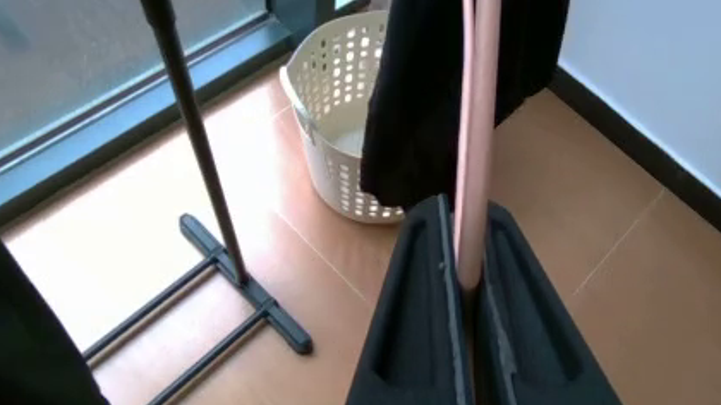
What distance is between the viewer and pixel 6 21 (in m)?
1.07

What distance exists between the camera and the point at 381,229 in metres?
1.30

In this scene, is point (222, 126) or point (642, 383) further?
point (222, 126)

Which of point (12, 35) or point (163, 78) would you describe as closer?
point (12, 35)

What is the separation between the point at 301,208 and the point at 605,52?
2.763 feet

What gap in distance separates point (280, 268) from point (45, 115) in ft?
1.96

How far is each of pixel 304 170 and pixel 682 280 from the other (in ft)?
3.14

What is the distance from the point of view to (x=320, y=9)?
4.453ft

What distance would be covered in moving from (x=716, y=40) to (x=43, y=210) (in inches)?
58.19

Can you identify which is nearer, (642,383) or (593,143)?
(642,383)

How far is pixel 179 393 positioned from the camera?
1096 mm

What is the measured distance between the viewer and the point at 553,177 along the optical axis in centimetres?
142.1

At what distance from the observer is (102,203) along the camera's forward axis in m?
1.29

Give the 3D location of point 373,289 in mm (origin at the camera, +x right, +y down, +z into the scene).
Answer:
(31, 191, 1230)

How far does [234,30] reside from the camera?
4.831 ft

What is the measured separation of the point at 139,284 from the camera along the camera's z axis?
1193mm

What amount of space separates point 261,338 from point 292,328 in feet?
0.23

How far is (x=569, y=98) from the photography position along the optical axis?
153.4 centimetres

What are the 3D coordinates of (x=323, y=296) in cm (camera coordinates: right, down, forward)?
(-7.6, 20.2, 121.1)

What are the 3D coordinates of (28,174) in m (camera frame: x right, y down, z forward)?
(-0.689, -0.056, 1.247)

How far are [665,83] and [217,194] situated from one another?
106.1 centimetres
